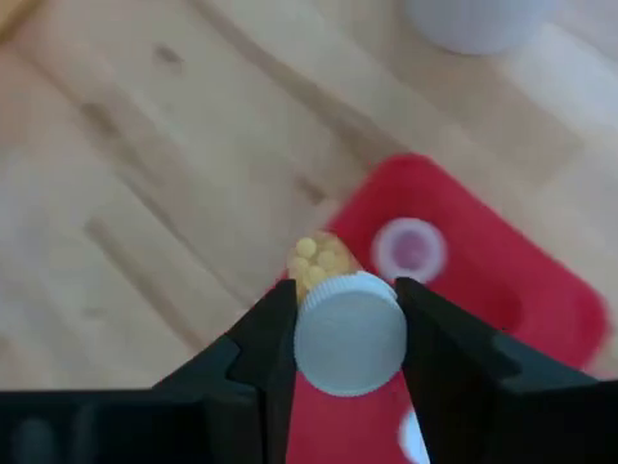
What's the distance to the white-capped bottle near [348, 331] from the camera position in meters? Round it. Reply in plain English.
Close to 0.09m.
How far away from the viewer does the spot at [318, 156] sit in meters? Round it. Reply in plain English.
About 0.27m from the camera.
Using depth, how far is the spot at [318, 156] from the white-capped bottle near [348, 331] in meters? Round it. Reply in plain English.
Close to 0.19m.
